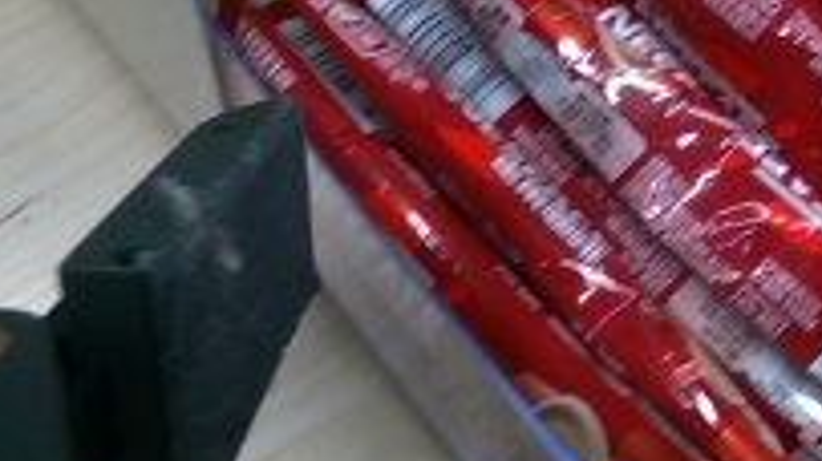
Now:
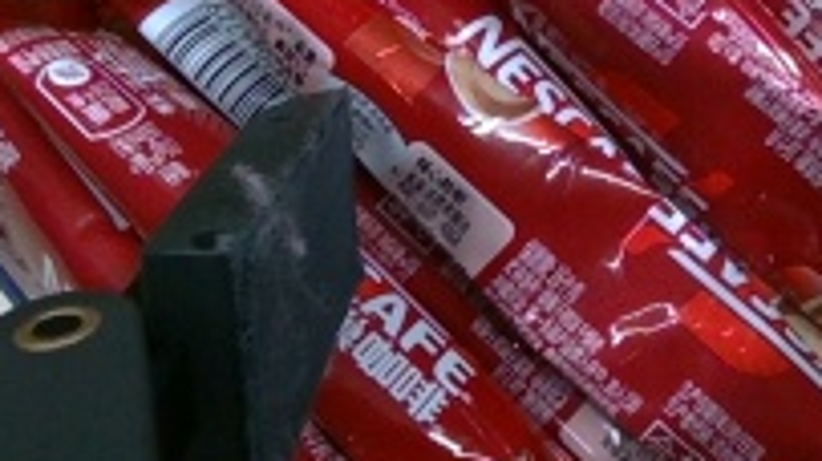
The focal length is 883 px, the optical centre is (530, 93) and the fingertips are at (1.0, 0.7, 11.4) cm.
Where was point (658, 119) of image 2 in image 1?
[745, 81]
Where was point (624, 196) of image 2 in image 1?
[721, 130]
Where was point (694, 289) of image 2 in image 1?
[772, 196]
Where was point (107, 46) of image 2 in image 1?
[354, 7]
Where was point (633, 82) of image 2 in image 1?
[728, 53]
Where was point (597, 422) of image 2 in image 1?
[698, 292]
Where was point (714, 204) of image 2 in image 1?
[785, 143]
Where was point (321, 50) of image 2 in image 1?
[515, 13]
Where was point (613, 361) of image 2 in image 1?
[713, 243]
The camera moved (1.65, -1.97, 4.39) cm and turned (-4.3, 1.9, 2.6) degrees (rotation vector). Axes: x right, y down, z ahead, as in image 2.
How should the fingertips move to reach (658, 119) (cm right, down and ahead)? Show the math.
Same point in image 1: (745, 81)
Lens distortion: small
With the camera's turn undone = (745, 81) rotated by (4.3, -1.9, -2.6) degrees = (713, 6)
Disparity in y = 6 - 119 = -113 px
Pixels from centre = 6 - 93 = -87 px
Depth = (focal length * move down - pixels from centre * move ahead) / disparity = (883 * (-1.97) - (-87) * 4.39) / (-113) = (-1739.51 - (-381.93)) / (-113) = -1357.58 / (-113) = 12.0 cm
Right of the camera = (x - centre x) * depth / focal length = (658 - 530) * 12.0 / 883 = 1.7 cm
Down from the camera = (y - centre y) * depth / focal length = (119 - 93) * 12.0 / 883 = 0.4 cm
Offset = (right, down, depth) - fingertips = (1.7, 0.4, 12.0) - (1.0, 0.7, 11.4) = (0.7, -0.3, 0.6) cm
Would the fingertips close on that exact spot? maybe
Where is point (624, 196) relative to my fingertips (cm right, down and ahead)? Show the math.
Same point in image 1: (721, 130)
Lens distortion: small
With the camera's turn undone = (721, 130) rotated by (4.3, -1.9, -2.6) degrees = (691, 56)
Disparity in y = 56 - 196 = -140 px
Pixels from centre = 56 - 93 = -37 px
Depth = (focal length * move down - pixels from centre * move ahead) / disparity = (883 * (-1.97) - (-37) * 4.39) / (-140) = (-1739.51 - (-162.43)) / (-140) = -1577.08 / (-140) = 11.3 cm
Right of the camera = (x - centre x) * depth / focal length = (624 - 530) * 11.3 / 883 = 1.2 cm
Down from the camera = (y - centre y) * depth / focal length = (196 - 93) * 11.3 / 883 = 1.3 cm
Offset = (right, down, depth) - fingertips = (1.2, 1.3, 11.3) - (1.0, 0.7, 11.4) = (0.2, 0.6, -0.1) cm
Would the fingertips close on that exact spot? yes
